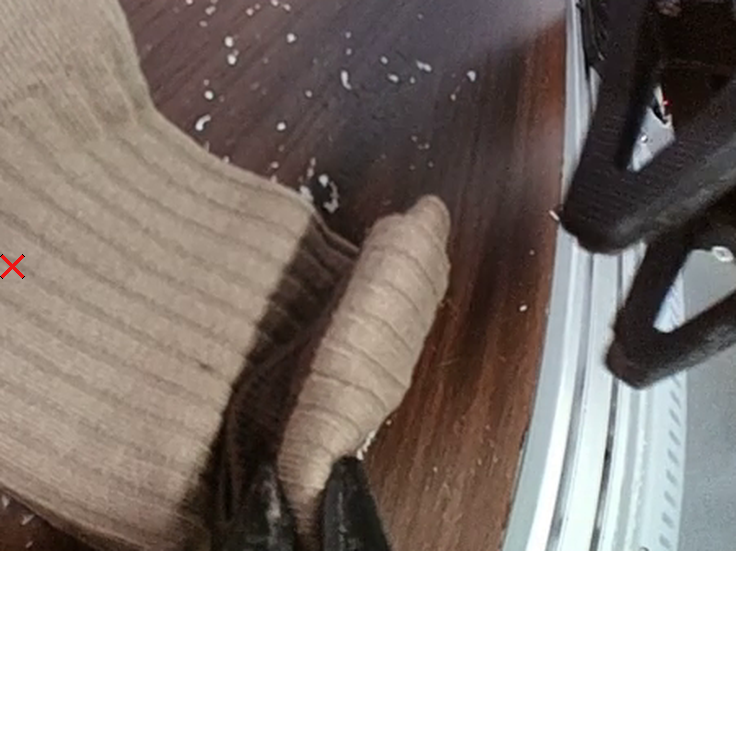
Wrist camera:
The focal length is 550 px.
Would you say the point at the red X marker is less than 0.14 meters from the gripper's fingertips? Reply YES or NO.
YES.
